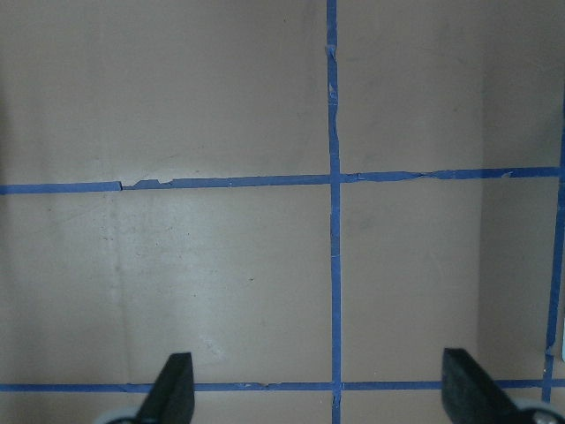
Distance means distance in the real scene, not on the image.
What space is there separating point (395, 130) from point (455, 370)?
329mm

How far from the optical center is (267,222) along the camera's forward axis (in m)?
0.448

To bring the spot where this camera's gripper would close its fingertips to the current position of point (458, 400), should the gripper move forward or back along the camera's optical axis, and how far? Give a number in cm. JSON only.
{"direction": "back", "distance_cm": 2.9}

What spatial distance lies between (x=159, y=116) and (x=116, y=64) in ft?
0.221

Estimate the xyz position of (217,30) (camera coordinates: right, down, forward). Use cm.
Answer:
(-6.8, -18.5, 41.8)

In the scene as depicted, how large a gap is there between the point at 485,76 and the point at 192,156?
0.312m

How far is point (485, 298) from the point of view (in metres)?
0.451

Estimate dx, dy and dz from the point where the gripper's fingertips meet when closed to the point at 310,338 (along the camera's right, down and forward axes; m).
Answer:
(0.018, 0.087, 0.308)

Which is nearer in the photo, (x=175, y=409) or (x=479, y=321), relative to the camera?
(x=175, y=409)

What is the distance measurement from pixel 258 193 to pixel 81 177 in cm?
19.4

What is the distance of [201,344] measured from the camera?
18.69 inches

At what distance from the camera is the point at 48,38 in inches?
16.76

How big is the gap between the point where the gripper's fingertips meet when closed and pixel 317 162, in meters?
0.297

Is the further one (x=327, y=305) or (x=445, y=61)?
(x=327, y=305)

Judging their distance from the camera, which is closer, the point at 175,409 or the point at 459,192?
the point at 175,409

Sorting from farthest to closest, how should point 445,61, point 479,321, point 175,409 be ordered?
point 479,321 > point 445,61 > point 175,409

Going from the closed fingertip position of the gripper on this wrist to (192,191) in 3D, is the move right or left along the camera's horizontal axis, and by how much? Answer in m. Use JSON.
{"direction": "left", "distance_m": 0.111}

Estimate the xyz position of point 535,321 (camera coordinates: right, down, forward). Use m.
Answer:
(0.278, 0.121, 0.453)

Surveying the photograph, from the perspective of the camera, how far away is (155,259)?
1.510ft

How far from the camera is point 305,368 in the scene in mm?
474

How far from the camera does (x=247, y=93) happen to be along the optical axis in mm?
427

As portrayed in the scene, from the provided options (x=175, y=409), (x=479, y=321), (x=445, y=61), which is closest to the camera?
(x=175, y=409)

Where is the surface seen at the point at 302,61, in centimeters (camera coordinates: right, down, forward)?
(1.8, -15.4, 41.9)

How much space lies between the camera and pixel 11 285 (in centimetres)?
47.2

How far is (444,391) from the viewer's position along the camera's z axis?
144mm

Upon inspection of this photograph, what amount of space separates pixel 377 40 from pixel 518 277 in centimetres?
29.5

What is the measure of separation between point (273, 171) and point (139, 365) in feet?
0.909
